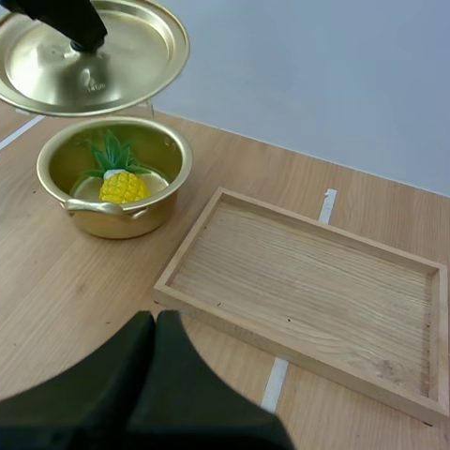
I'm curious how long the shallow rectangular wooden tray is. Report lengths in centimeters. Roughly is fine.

26

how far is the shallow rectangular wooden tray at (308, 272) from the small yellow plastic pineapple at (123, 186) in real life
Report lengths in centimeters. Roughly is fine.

21

